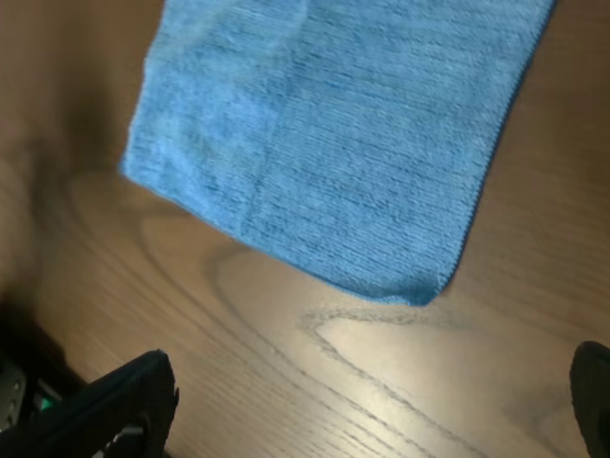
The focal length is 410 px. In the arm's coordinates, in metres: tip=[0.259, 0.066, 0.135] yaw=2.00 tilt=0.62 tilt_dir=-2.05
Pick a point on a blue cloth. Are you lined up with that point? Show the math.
Blue cloth: pixel (323, 108)
Going straight down, the gripper lands at: (470, 301)
Offset right in the picture ≈ -0.094 m
Offset up in the picture ≈ 0.121 m
Picture right, in the arm's axes = (cos(yaw), sin(yaw)) = (cos(2.00), sin(2.00)) = (-0.416, 0.909)
Picture up, in the arm's axes = (-sin(yaw), cos(yaw)) = (-0.909, -0.416)
Move = offset right * picture right + offset up * picture up = -0.094 * (-0.416, 0.909) + 0.121 * (-0.909, -0.416) = (-0.071, -0.136) m
New position = tip + move = (0.259, 0.066) + (-0.071, -0.136) = (0.188, -0.070) m
Length of the move = sqrt((-0.071)^2 + (-0.136)^2) = 0.153 m
Lined up (within 0.02 m)? 0.153 >= 0.02, so no
